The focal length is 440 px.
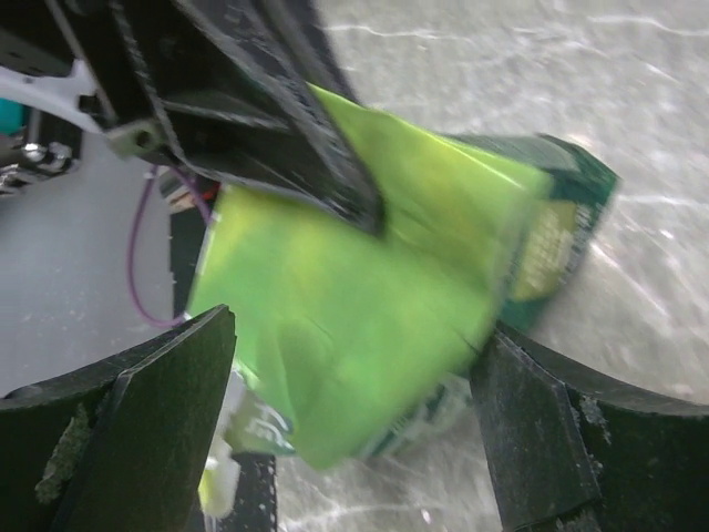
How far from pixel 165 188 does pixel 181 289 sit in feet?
0.394

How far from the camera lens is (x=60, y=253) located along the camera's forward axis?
550mm

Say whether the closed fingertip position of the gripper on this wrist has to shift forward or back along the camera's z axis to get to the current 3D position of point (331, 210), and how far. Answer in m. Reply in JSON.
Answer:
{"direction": "back", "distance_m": 0.022}

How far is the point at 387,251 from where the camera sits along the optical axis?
0.126 meters

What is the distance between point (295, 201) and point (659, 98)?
0.297m

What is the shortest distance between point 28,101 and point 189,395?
33.8 cm

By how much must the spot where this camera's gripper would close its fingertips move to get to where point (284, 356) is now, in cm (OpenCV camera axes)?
(-2.3, 1.5, 0.6)

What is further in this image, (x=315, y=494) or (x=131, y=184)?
(x=131, y=184)

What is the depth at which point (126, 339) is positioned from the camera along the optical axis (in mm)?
475

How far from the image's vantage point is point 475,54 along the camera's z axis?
370mm

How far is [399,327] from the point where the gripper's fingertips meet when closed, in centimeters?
3.0

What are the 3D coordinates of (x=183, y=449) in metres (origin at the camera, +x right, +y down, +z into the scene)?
(-0.046, 0.047, 0.110)

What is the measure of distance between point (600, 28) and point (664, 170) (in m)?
0.124

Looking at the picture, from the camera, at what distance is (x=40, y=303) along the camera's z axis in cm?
54.9

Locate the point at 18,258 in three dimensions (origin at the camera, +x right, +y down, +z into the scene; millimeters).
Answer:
(-467, -7, 585)

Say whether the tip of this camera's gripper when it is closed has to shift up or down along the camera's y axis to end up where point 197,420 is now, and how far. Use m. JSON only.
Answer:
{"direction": "down", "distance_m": 0.025}

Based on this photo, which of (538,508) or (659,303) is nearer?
(538,508)

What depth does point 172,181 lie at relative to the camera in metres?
0.483

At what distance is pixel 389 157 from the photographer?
0.356ft

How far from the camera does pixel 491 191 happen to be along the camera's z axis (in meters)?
0.090

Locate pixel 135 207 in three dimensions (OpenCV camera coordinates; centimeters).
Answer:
(-26.5, -6.5, 50.6)

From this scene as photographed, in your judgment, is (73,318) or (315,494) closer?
(315,494)

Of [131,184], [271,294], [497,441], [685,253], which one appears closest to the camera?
[497,441]

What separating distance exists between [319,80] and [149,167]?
46.5 cm

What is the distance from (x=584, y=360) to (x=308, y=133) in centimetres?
26.9

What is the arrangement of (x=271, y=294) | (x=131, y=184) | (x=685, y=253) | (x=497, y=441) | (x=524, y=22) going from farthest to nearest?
(x=131, y=184) > (x=524, y=22) > (x=685, y=253) > (x=271, y=294) > (x=497, y=441)

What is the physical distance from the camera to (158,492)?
0.098 metres
